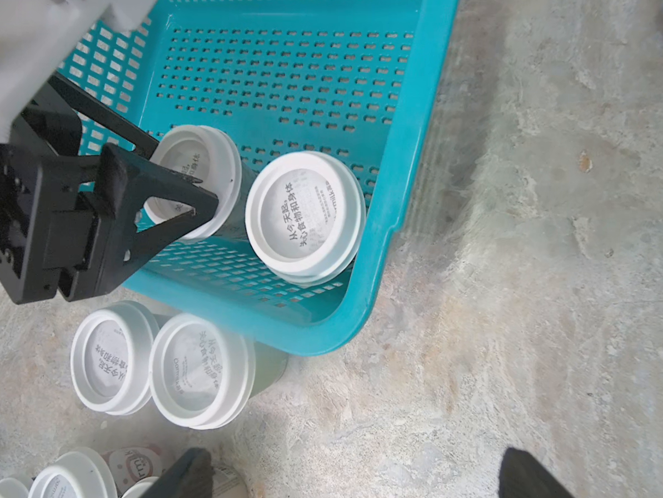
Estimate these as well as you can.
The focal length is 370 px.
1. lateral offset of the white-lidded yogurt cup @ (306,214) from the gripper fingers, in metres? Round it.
Roughly 0.03 m to the left.
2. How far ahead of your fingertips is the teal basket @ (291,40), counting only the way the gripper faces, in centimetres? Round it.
Approx. 30 cm.
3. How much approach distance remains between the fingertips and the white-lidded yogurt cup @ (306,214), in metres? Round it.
0.14 m or so.
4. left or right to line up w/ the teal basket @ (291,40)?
Left.
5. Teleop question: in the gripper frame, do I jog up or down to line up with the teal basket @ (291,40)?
The gripper should go up.
